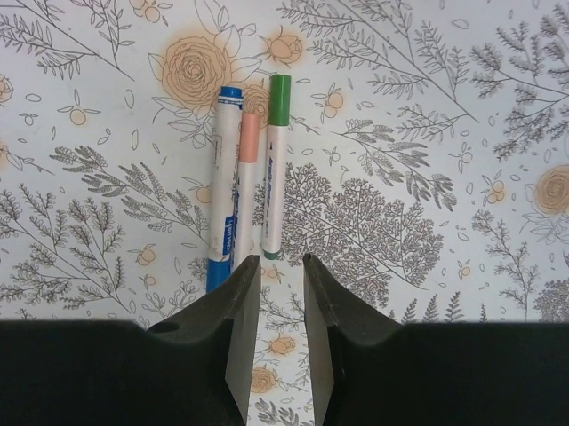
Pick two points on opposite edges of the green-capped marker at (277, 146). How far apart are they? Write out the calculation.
Real span ~ 12.1 cm
Edge pixels: (271, 259), (281, 75)
Span in the image = sqrt((281 - 271)**2 + (259 - 75)**2) = 184 px
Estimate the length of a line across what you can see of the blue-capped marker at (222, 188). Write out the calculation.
Real span ~ 1.5 cm
Edge pixels: (211, 188), (234, 190)
Span in the image = sqrt((234 - 211)**2 + (190 - 188)**2) = 23 px
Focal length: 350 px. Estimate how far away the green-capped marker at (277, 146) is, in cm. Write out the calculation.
Distance = focal length * real span / span in the image = 350 * 12.1 / 184 = 23.0 cm
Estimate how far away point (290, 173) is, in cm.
23.8
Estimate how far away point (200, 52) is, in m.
0.208
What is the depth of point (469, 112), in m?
0.240
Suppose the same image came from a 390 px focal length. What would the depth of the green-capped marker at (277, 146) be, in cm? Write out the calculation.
Distance = focal length * real span / span in the image = 390 * 12.1 / 184 = 25.6 cm
